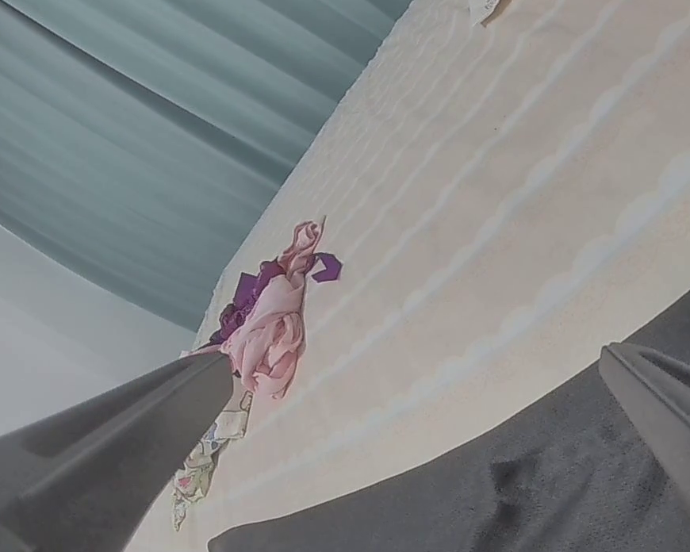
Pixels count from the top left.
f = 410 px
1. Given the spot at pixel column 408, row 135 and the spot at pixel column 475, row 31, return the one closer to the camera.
spot at pixel column 475, row 31
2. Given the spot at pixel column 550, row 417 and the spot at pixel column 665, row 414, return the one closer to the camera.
spot at pixel column 665, row 414
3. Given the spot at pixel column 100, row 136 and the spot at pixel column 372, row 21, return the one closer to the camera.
spot at pixel column 372, row 21
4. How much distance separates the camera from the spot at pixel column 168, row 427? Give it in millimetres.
80
